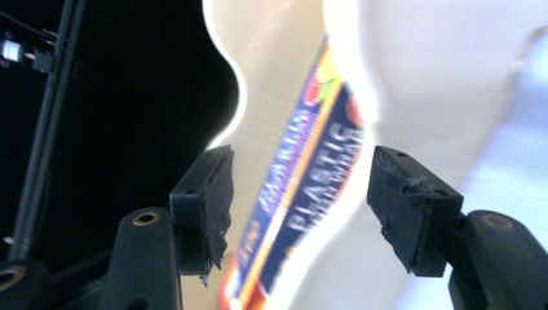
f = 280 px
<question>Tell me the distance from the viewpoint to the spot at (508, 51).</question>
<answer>20.1 cm</answer>
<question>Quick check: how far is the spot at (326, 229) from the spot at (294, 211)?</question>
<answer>5.9 cm</answer>
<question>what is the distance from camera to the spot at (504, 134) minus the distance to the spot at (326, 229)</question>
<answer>6.6 cm</answer>
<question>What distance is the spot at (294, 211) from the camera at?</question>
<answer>20.2 cm</answer>
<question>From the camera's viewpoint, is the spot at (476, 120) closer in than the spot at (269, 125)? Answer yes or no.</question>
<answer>yes</answer>
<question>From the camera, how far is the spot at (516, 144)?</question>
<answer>20.4 cm</answer>
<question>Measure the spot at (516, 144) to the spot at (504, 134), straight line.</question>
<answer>1.0 cm</answer>
